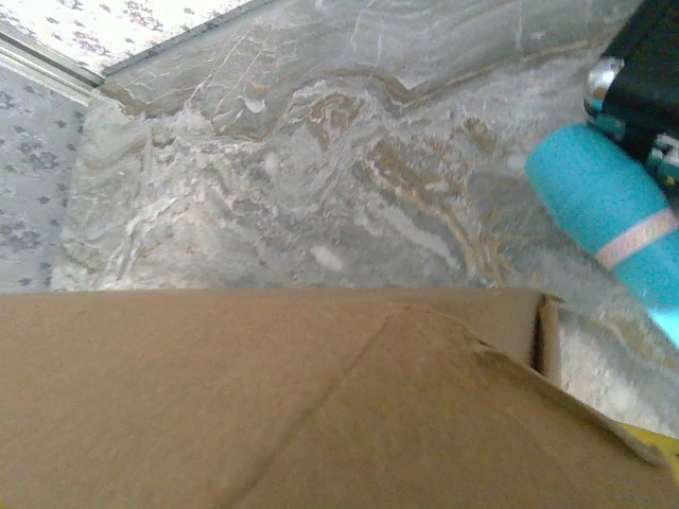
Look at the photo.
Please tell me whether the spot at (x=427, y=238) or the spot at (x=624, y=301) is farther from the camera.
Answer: spot at (x=427, y=238)
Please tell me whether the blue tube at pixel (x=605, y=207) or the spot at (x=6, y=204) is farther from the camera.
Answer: spot at (x=6, y=204)
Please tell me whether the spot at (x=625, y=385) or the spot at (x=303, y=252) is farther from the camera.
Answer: spot at (x=303, y=252)
